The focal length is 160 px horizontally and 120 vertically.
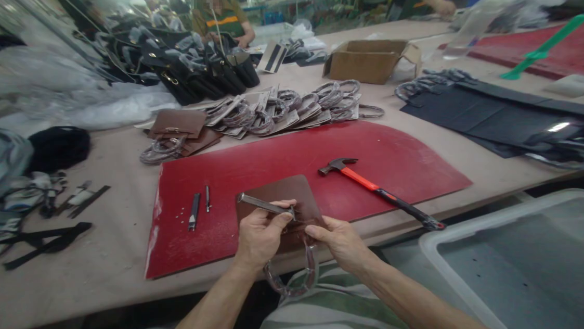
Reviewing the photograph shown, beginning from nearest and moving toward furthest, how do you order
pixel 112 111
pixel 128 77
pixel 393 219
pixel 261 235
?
1. pixel 261 235
2. pixel 393 219
3. pixel 112 111
4. pixel 128 77

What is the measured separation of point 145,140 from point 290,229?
2.238ft

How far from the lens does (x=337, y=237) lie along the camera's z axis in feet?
0.85

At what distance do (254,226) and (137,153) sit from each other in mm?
603

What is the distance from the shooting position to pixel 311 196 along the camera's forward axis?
0.34m

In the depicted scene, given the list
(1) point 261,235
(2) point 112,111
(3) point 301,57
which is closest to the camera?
(1) point 261,235

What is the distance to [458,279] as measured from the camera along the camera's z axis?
0.33 meters

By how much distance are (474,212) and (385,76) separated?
0.72m

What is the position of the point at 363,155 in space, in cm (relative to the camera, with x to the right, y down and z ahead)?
(19.4, -3.1, 46.0)

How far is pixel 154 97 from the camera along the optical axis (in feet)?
2.37

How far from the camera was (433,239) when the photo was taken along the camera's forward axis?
0.37 metres

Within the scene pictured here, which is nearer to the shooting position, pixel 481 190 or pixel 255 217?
pixel 255 217

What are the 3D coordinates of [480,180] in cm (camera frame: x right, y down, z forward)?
(44.0, 5.1, 40.8)

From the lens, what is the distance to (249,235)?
0.796 feet

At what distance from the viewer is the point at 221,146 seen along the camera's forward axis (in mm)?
557

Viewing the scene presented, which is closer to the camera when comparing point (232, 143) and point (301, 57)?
point (232, 143)

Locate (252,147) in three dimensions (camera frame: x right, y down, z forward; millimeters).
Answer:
(-127, -72, 523)

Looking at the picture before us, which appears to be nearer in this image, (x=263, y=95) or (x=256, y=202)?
(x=256, y=202)

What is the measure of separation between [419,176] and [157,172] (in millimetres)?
739

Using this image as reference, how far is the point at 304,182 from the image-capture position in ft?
1.16

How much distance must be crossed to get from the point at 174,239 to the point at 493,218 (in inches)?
28.85

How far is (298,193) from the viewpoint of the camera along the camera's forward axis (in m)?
0.34

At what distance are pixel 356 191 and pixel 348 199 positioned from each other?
3.5cm
